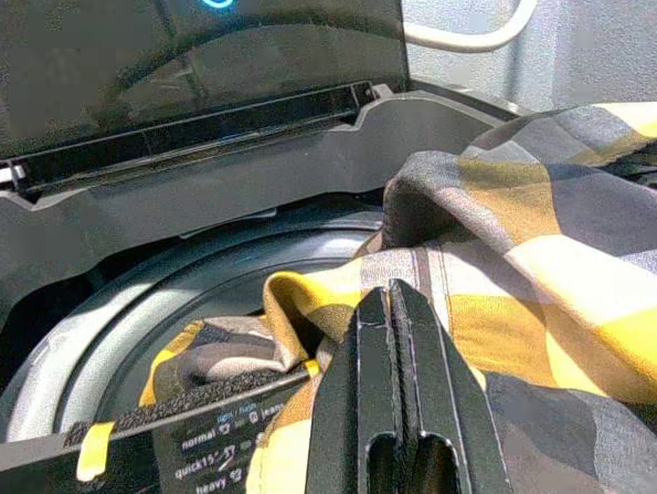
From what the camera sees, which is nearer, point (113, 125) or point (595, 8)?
point (113, 125)

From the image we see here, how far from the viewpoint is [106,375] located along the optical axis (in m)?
0.406

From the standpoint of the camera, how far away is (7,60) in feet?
1.103

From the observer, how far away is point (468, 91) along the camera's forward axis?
424mm

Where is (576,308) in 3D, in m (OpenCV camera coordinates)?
(0.057, 0.014, 0.103)

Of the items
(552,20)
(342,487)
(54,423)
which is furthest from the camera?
(552,20)

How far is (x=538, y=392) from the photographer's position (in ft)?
0.337

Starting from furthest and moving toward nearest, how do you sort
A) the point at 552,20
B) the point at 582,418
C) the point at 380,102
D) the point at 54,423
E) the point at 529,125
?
the point at 552,20 → the point at 380,102 → the point at 54,423 → the point at 529,125 → the point at 582,418

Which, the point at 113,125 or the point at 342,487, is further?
the point at 113,125

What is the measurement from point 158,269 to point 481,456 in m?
0.453

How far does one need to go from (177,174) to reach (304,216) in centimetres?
14.4

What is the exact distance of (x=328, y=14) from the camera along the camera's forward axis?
15.99 inches

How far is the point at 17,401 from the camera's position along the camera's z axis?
0.340 meters

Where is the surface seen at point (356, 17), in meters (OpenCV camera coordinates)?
(0.025, -0.216, 0.416)

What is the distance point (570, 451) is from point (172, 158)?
1.230 ft

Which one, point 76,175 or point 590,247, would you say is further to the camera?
point 76,175

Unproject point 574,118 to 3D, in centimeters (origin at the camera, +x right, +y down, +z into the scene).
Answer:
(9.3, -4.8, 16.7)

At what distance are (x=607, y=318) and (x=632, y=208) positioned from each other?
33 millimetres

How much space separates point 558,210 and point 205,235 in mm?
393

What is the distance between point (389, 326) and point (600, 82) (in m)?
0.794

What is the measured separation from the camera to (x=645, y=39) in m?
0.626

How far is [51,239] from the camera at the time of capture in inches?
14.87

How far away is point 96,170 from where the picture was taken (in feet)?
1.266
